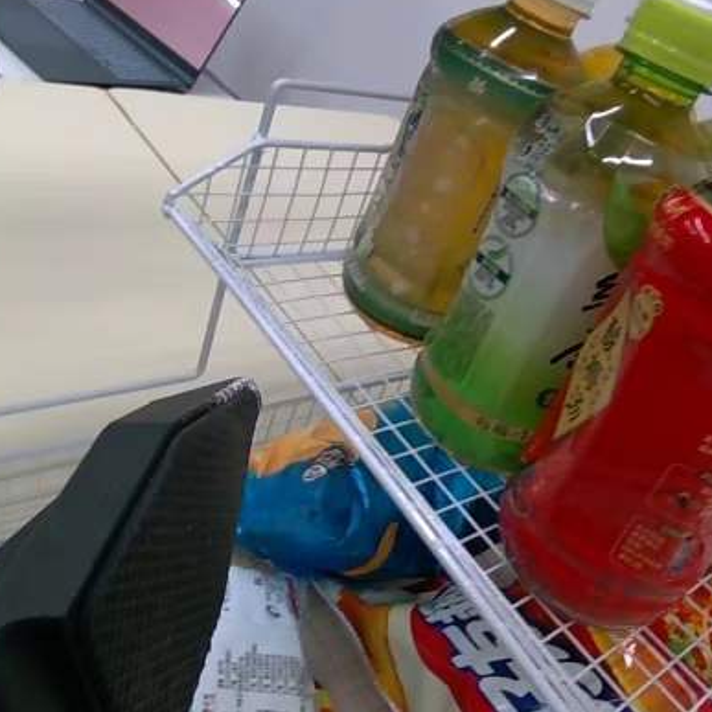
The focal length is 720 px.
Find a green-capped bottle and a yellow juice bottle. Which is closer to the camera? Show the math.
Green-capped bottle: pixel (608, 146), depth ≈ 21.7 cm
Yellow juice bottle: pixel (503, 59), depth ≈ 25.7 cm
Compare the depths: 21.7 < 25.7
Closer: green-capped bottle
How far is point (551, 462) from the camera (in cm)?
22.6
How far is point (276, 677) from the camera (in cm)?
27.8
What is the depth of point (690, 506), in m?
0.199
